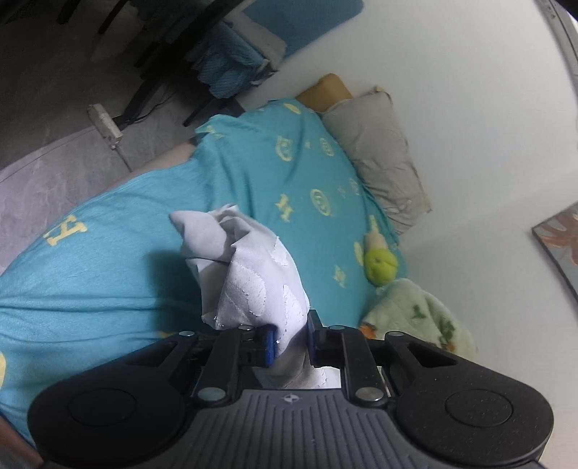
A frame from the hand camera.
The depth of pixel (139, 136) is 30 inches.
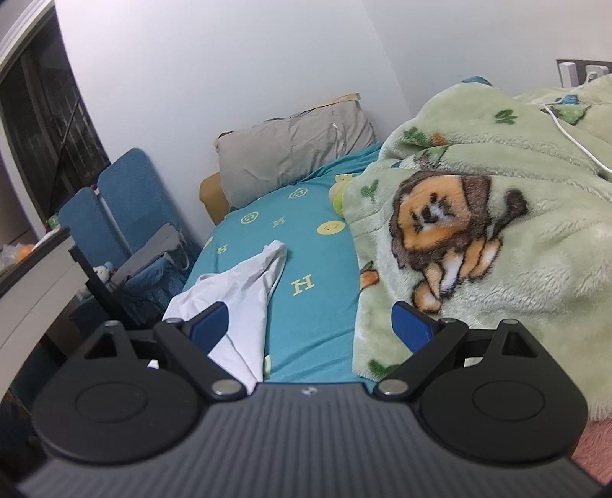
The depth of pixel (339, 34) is 43 inches.
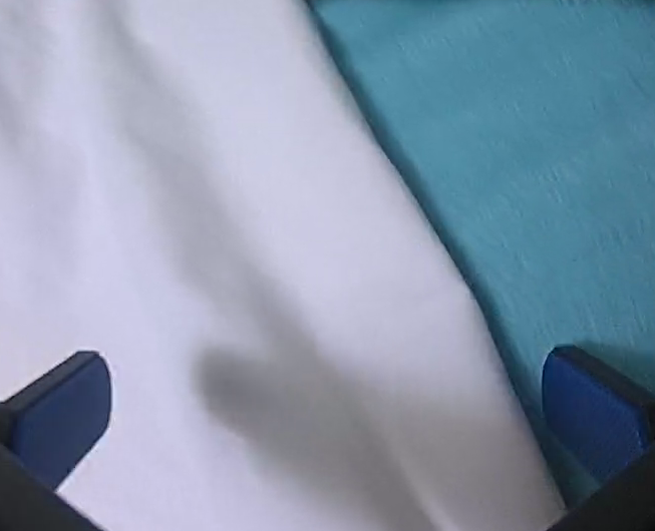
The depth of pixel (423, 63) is 8 inches.
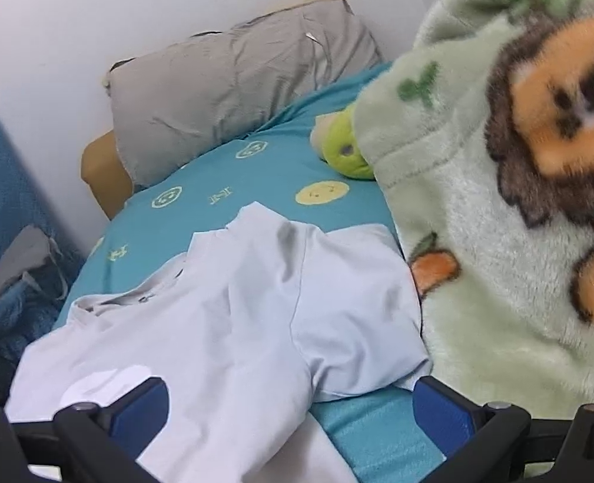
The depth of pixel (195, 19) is 42 inches.
